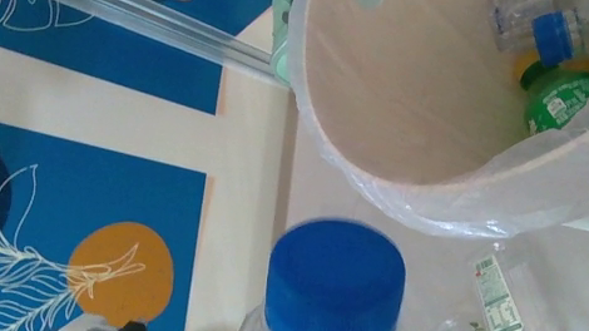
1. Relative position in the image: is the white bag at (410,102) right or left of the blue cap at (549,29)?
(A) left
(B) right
(A)
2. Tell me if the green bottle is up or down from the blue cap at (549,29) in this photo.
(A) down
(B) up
(A)
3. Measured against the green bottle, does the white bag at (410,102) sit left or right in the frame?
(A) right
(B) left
(B)
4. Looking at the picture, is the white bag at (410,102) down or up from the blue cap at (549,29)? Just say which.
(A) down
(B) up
(A)
